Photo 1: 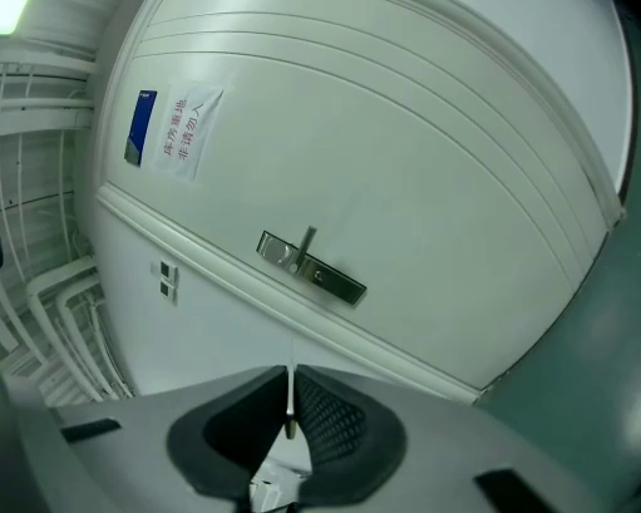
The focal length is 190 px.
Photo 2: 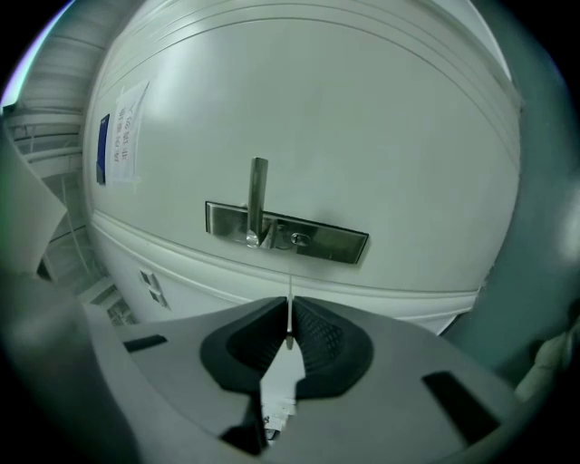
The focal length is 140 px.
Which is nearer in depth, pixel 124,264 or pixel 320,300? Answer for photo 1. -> Pixel 320,300.
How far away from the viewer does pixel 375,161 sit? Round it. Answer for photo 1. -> 0.41 meters.
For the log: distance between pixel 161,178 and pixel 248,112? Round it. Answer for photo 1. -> 0.37 meters.
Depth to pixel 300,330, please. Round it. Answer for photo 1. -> 0.57 meters.
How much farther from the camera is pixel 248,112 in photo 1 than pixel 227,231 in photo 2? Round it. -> 0.13 meters.
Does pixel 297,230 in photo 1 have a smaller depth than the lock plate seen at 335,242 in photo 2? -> No.
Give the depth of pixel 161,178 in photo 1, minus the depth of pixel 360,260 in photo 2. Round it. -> 0.20 meters.
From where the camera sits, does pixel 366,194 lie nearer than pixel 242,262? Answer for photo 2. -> Yes.
